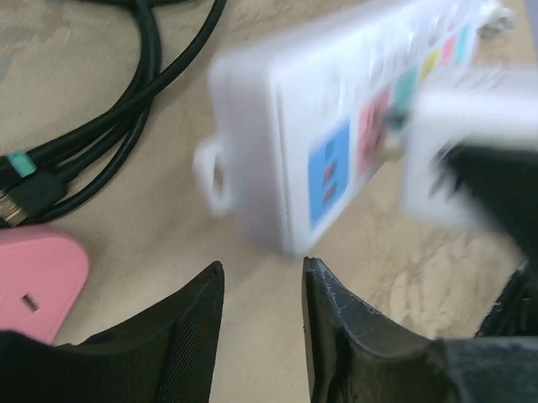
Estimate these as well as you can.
(1) Viewed upside down, would the pink adapter look higher in the photo than the plug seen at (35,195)?
Solution: yes
(2) If someone looks at a mirrored copy of this photo, which side, right or left, should they search for the pink adapter?
Solution: right
(3) Starting from the middle of the photo, should the arm slide right or left to avoid the plug?
Solution: right
